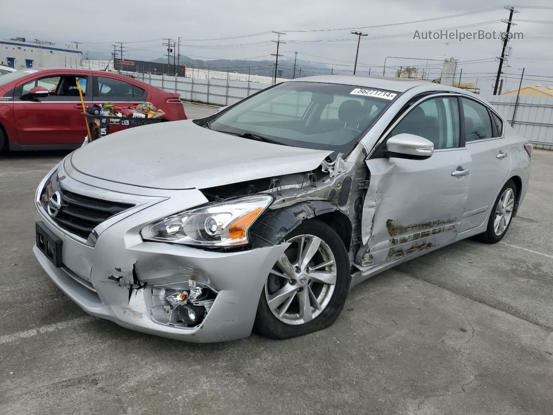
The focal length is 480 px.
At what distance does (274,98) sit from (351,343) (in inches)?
87.1

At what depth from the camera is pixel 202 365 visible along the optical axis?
2539mm

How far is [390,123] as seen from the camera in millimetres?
3387

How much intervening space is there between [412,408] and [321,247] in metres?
1.00

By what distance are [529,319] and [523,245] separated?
6.58 ft

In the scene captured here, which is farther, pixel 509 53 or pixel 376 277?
pixel 509 53

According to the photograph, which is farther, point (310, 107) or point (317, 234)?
point (310, 107)

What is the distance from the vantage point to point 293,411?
2.24m

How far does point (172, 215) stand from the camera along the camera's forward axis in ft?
7.73

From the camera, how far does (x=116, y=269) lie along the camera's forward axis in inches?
92.2

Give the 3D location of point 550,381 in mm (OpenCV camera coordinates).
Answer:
(1552, 983, 2725)

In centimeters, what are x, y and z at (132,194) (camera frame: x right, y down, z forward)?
(-72, -6, 242)

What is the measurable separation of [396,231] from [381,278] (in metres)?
0.66

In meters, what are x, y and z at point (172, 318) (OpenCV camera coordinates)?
(-0.53, 0.56, 2.44)

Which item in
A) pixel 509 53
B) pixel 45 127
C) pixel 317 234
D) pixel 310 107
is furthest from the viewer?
pixel 509 53

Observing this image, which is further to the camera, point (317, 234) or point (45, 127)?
point (45, 127)

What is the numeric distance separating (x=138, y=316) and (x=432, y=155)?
7.94ft

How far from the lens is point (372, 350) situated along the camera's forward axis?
9.34 feet

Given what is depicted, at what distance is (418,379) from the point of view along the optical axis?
2598mm

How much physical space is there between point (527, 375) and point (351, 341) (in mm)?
1011

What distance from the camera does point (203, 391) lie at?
232cm

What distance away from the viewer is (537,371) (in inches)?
111

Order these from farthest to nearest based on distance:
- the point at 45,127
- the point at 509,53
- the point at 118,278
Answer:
the point at 509,53, the point at 45,127, the point at 118,278
